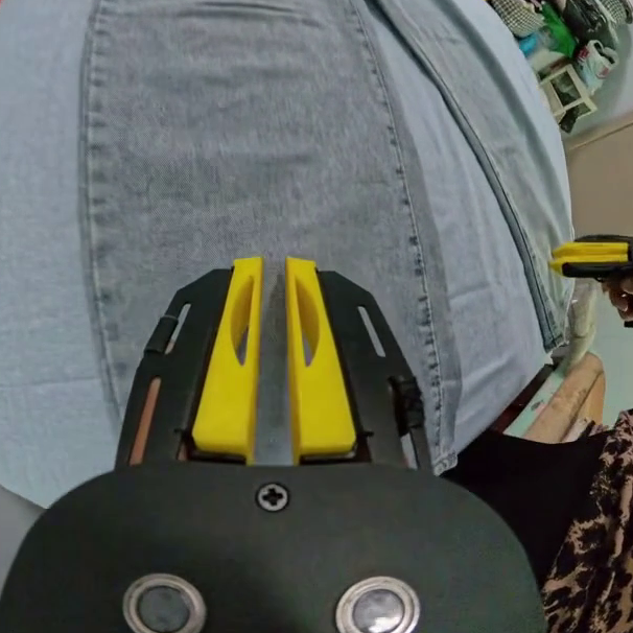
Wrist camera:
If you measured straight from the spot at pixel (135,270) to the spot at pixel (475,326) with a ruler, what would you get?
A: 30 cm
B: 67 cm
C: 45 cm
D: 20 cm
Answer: A
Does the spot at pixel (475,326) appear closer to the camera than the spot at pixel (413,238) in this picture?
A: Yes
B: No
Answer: B
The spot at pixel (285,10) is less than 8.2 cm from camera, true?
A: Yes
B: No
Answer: B
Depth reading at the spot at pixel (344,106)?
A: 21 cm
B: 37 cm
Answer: A
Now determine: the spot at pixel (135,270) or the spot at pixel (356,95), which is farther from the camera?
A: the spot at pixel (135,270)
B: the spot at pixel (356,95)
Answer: B
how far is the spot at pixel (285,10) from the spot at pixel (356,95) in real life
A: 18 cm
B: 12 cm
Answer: B
